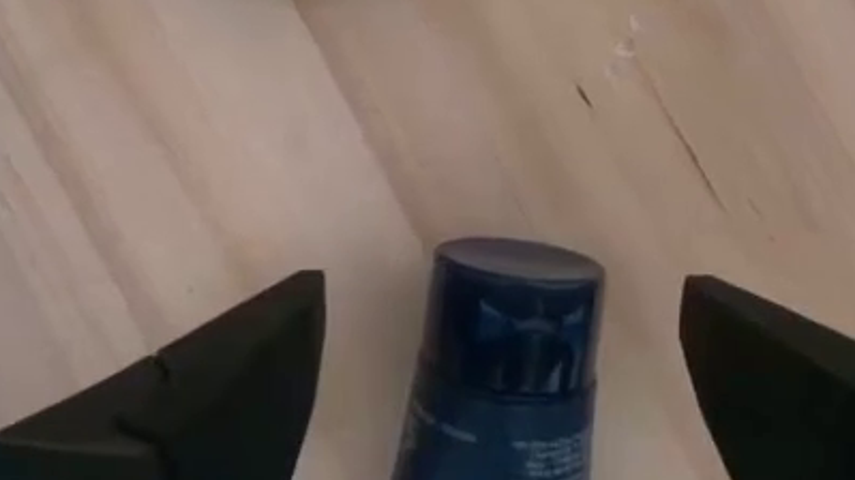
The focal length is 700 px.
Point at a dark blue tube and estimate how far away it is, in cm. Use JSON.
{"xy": [498, 401], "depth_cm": 10.5}
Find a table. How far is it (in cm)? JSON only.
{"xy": [800, 46], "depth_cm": 13.1}
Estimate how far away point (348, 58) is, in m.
0.13
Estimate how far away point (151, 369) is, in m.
0.07
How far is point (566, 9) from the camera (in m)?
0.13
